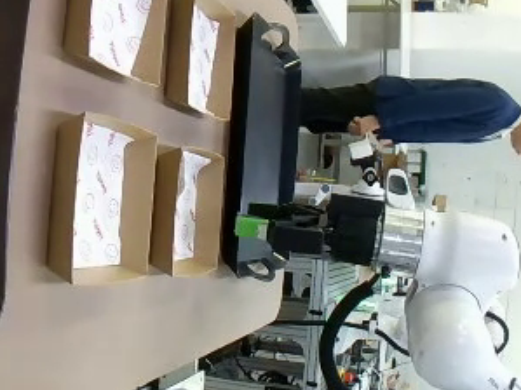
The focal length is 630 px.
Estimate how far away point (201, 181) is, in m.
0.82
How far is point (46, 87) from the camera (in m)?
0.50
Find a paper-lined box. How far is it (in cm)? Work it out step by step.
Pixel: (103, 180)
Edge pixels: (96, 282), (108, 117)
Size in pixels = √((108 - 96)² + (282 - 117)²) = 165 px
Real size ≈ 15.6 cm
Distance = focal length × real size / size in pixels = 630 × 15.6 / 165 = 59.6 cm
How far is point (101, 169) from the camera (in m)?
0.58
